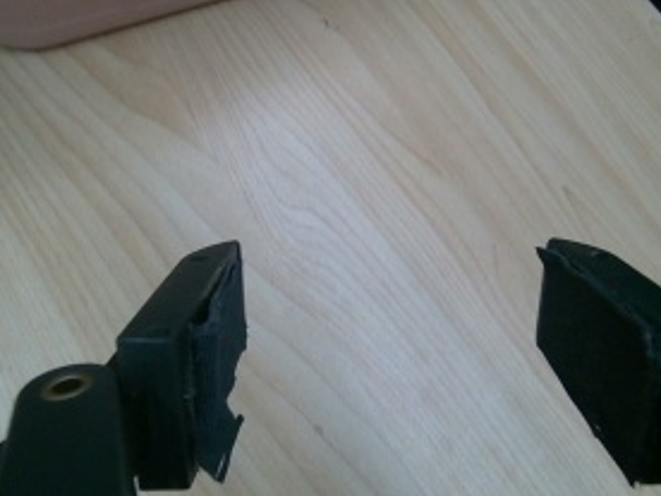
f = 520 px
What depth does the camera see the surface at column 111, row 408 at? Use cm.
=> about 6.3 cm
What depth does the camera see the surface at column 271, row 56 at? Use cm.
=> about 26.6 cm
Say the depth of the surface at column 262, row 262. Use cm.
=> about 22.4 cm
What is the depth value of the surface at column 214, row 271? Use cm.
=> about 8.8 cm
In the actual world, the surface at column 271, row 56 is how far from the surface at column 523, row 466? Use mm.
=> about 226 mm
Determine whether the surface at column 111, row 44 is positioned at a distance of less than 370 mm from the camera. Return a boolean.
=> true
